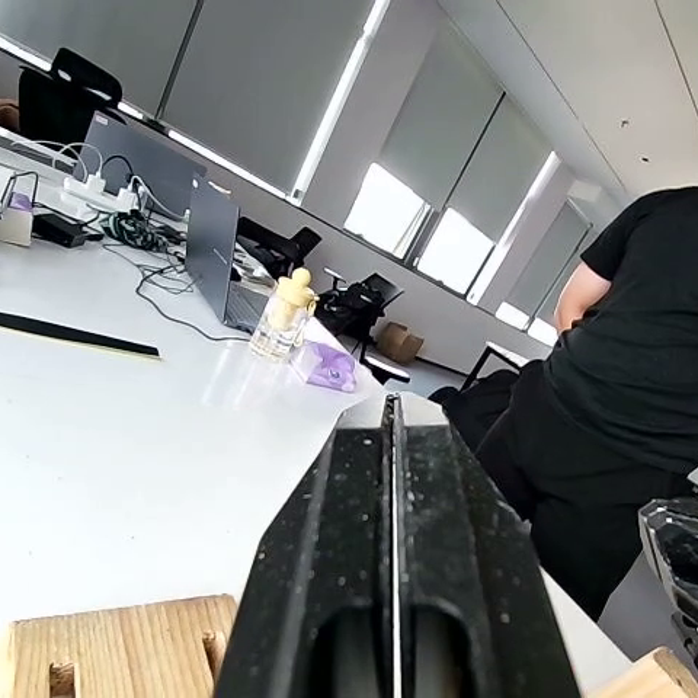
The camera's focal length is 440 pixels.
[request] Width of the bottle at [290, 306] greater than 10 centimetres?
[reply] no
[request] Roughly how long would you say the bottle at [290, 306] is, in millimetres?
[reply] 180 millimetres
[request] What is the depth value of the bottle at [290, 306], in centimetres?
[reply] 83.6 centimetres
